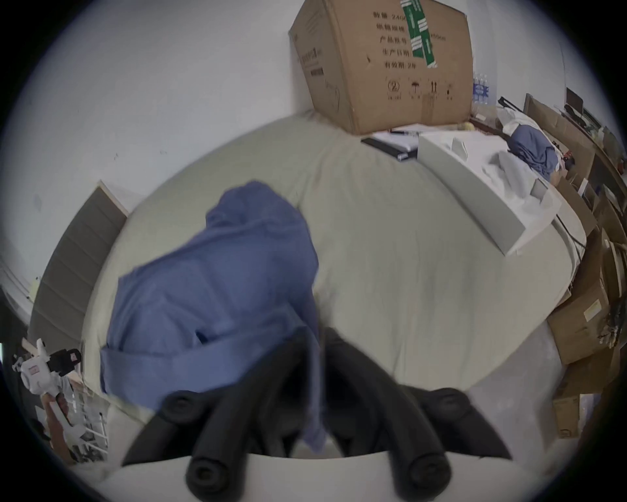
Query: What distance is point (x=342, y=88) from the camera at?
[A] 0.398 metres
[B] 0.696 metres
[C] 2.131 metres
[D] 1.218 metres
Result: [A] 0.398 metres
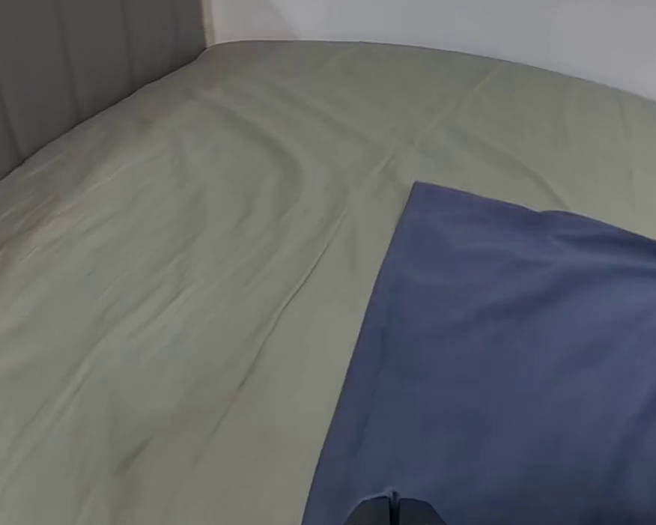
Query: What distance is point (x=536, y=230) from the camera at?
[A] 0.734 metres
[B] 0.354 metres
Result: [B] 0.354 metres
